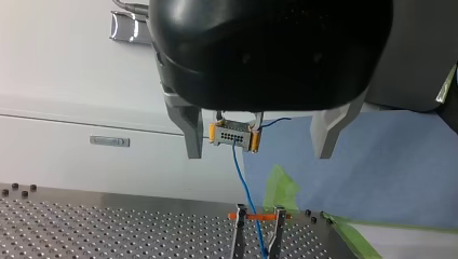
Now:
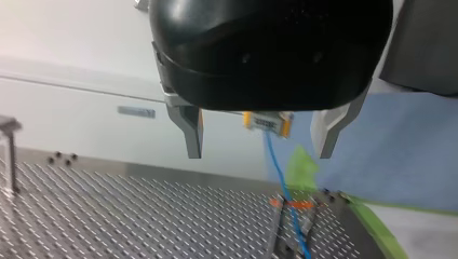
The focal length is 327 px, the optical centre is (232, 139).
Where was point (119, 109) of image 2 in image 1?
[91, 139]
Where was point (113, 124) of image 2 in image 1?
[87, 155]
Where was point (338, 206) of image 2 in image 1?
[321, 227]
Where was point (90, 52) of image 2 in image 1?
[63, 83]
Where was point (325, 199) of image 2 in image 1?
[307, 220]
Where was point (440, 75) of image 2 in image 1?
[416, 91]
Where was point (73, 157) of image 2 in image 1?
[33, 188]
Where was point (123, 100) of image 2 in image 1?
[96, 130]
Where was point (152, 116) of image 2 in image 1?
[127, 144]
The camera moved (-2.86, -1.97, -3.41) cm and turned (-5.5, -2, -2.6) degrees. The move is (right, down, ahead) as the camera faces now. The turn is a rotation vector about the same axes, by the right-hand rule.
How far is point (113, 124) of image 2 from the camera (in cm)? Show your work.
Match in image 1: (87, 155)
Lens distortion: small
Without the rotation = (87, 155) rotated by (5.5, 2, 2.6) degrees = (100, 117)
Disparity in x = 100 - 113 = -13 px
Pixels from centre = 100 - 232 = -132 px
Depth = (focal length * move right - pixels from centre * move ahead) / disparity = (327 * (-2.86) - (-132) * (-3.41)) / (-13) = (-935.22 - 450.12) / (-13) = -1385.34 / (-13) = 106.6 cm
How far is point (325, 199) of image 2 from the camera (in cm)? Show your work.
Match in image 1: (307, 220)
Lens distortion: small
Without the rotation = (307, 220) rotated by (5.5, 2, 2.6) degrees = (315, 191)
Disparity in x = 315 - 325 = -10 px
Pixels from centre = 315 - 232 = 83 px
Depth = (focal length * move right - pixels from centre * move ahead) / disparity = (327 * (-2.86) - 83 * (-3.41)) / (-10) = (-935.22 - (-283.03)) / (-10) = -652.19 / (-10) = 65.2 cm
